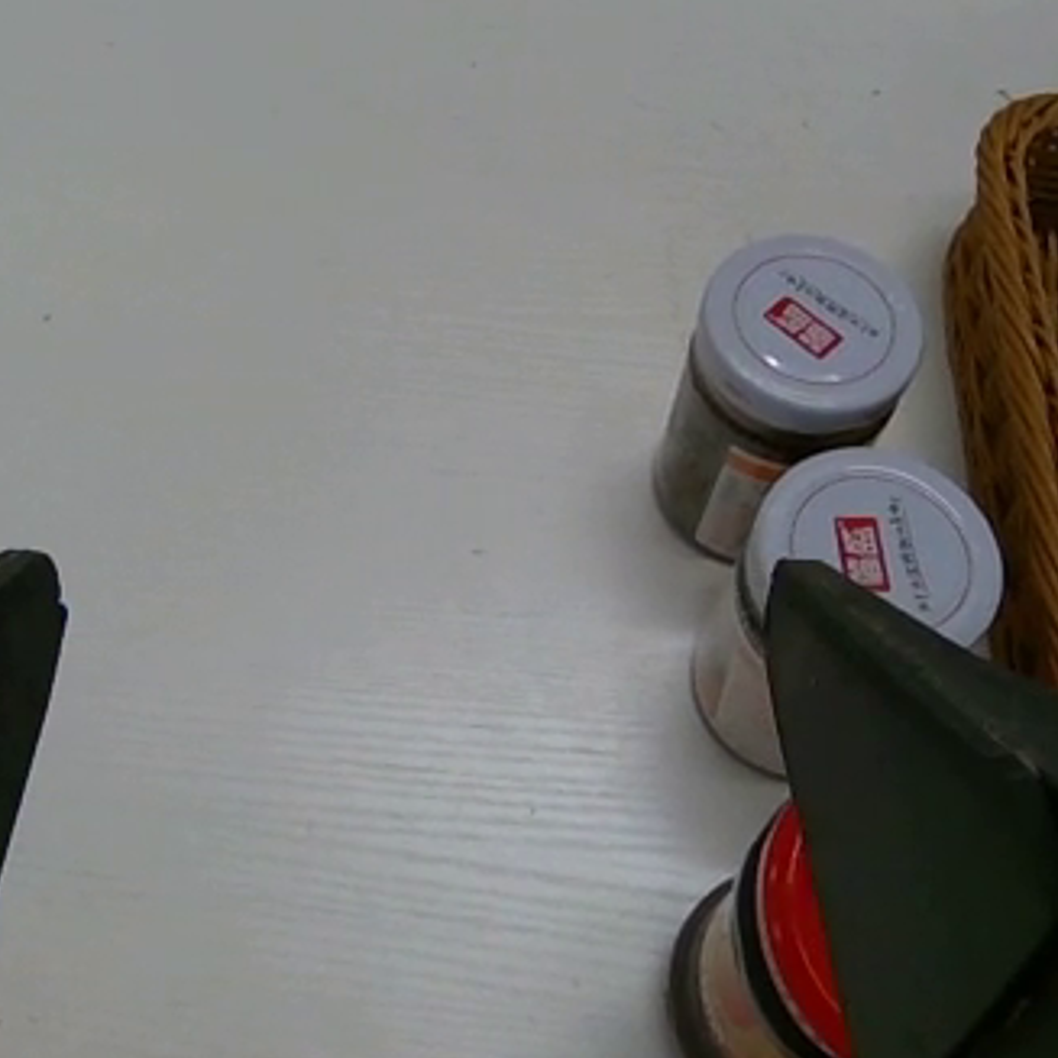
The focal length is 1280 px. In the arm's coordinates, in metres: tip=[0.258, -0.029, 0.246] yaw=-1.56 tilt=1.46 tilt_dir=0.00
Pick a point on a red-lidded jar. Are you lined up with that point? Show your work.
Red-lidded jar: at (758, 1020)
Spot straight below the gripper: (401, 970)
Error right in the image ≈ 0.073 m
Error up in the image ≈ -0.027 m
Image right, in the arm's axes = (cos(yaw), sin(yaw)) = (cos(-1.56), sin(-1.56)) = (0.011, -1.000)
Image up, in the arm's axes = (-sin(yaw), cos(yaw)) = (1.000, 0.011)
Move = error right · image right + error up · image up = 0.073 · (0.011, -1.000) + (-0.027) · (1.000, 0.011) = (-0.026, -0.073) m
Goal = tip + move = (0.258, -0.029) + (-0.026, -0.073) = (0.232, -0.102) m
Distance to move = √((-0.026)² + (-0.073)²) = 0.077 m
Lined up (within 0.02 m)? 0.077 ≥ 0.02, so no
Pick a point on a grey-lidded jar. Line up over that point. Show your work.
Grey-lidded jar: at (804, 357)
Spot straight below the gripper: (401, 970)
Error right in the image ≈ 0.106 m
Error up in the image ≈ 0.139 m
Image right, in the arm's axes = (cos(yaw), sin(yaw)) = (cos(-1.56), sin(-1.56)) = (0.011, -1.000)
Image up, in the arm's axes = (-sin(yaw), cos(yaw)) = (1.000, 0.011)
Move = error right · image right + error up · image up = 0.106 · (0.011, -1.000) + 0.139 · (1.000, 0.011) = (0.140, -0.104) m
Goal = tip + move = (0.258, -0.029) + (0.140, -0.104) = (0.398, -0.133) m
Distance to move = √(0.140² + (-0.104)²) = 0.174 m
Lined up before moving (within 0.02 m)? 0.174 ≥ 0.02, so no
